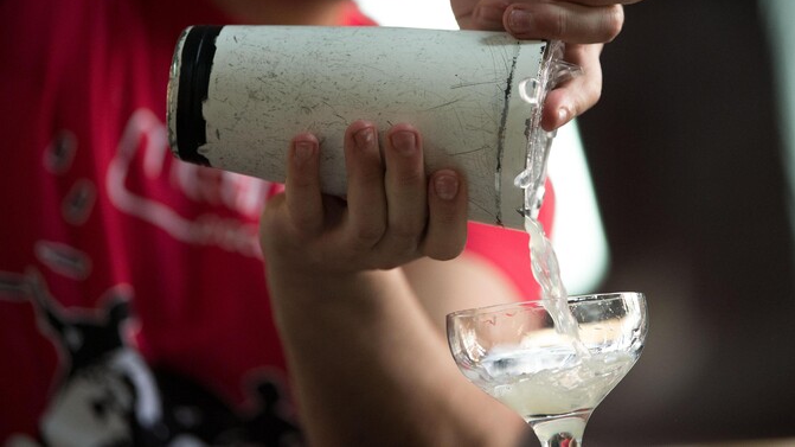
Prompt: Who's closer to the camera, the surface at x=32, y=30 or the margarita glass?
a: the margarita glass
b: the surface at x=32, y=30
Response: a: the margarita glass

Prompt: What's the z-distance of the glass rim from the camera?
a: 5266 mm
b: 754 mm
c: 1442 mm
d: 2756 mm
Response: b: 754 mm

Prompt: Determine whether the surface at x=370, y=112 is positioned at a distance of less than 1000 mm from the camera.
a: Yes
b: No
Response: a: Yes

